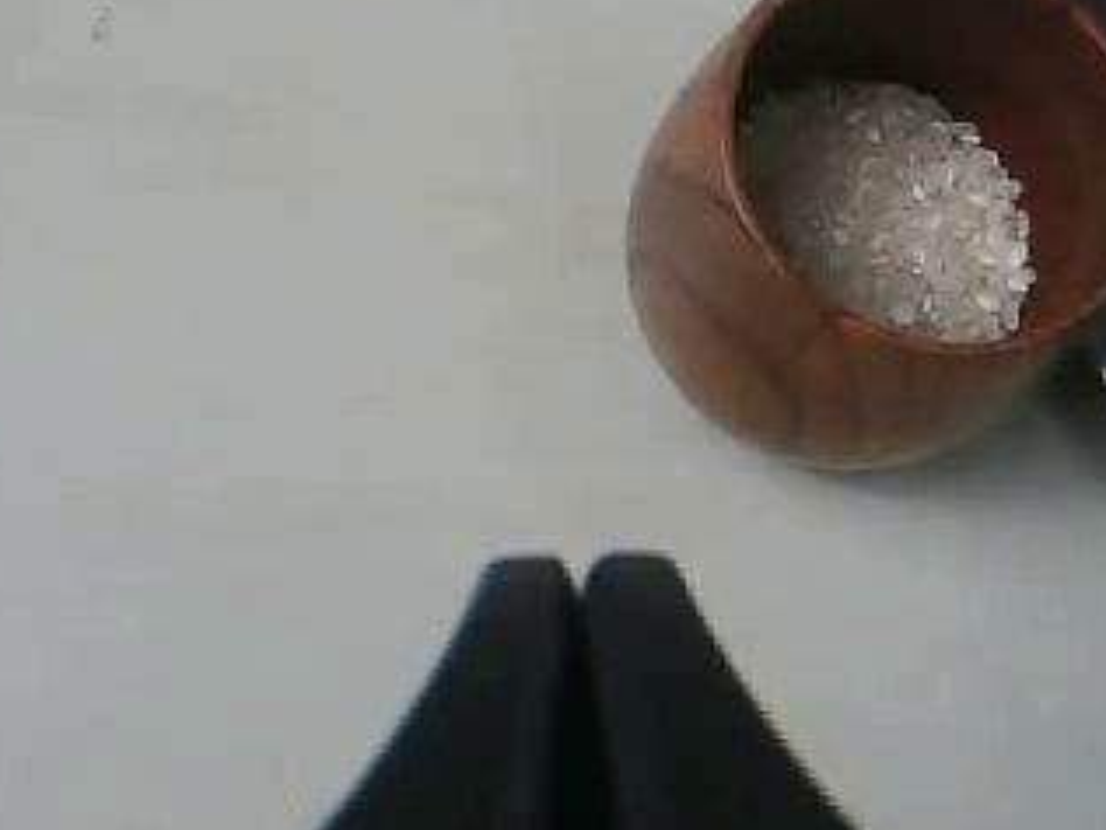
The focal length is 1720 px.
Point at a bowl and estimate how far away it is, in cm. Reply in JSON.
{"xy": [838, 393], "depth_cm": 25.3}
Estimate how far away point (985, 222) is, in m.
0.292
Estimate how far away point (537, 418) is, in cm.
30.6
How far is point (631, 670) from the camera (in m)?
0.097
